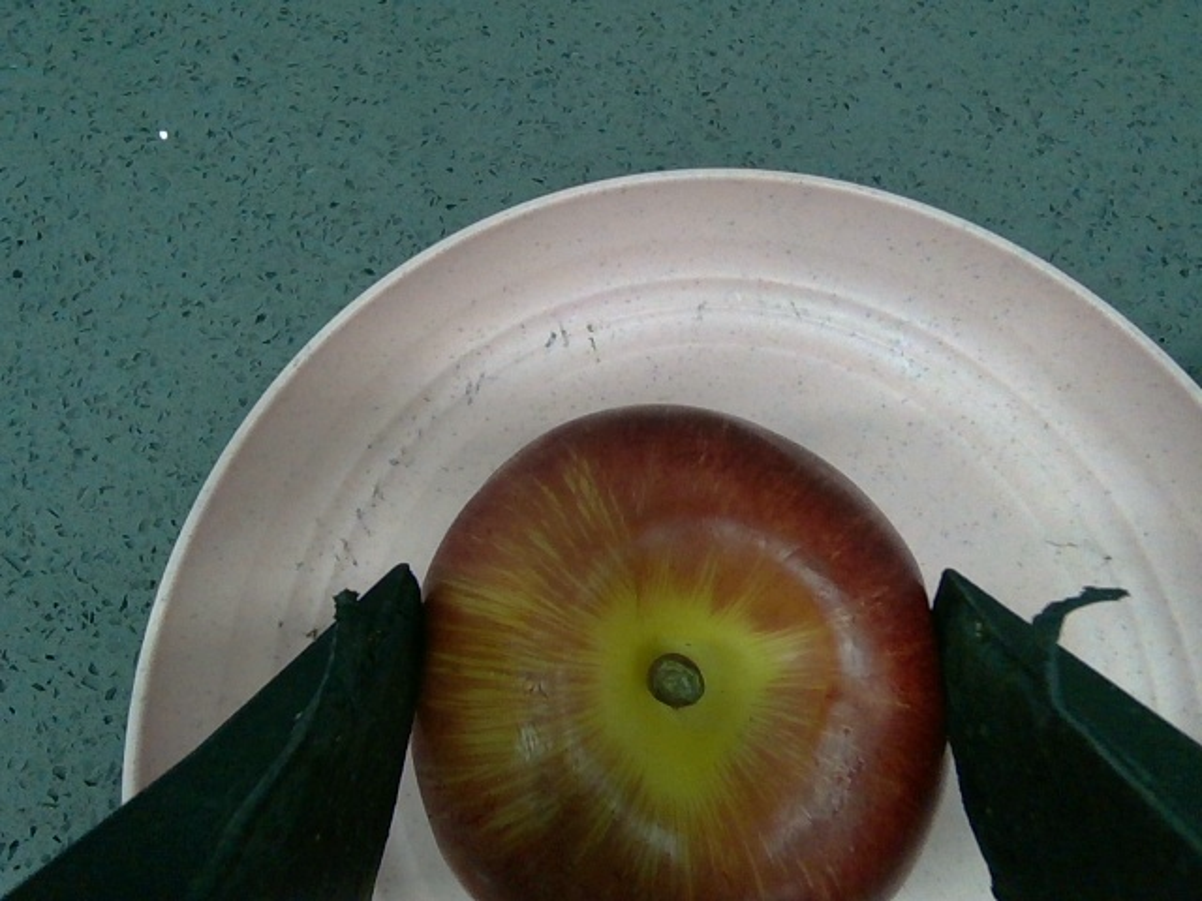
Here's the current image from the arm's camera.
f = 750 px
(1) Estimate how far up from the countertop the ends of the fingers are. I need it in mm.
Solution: 66
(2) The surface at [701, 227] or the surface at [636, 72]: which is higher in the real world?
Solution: surface at [701, 227]
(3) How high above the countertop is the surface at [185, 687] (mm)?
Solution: 24
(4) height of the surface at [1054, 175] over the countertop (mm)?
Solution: 0
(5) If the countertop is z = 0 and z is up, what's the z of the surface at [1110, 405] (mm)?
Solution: 21
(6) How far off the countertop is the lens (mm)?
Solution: 168
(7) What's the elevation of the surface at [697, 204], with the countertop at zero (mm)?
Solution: 27
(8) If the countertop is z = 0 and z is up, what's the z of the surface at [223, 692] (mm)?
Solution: 18
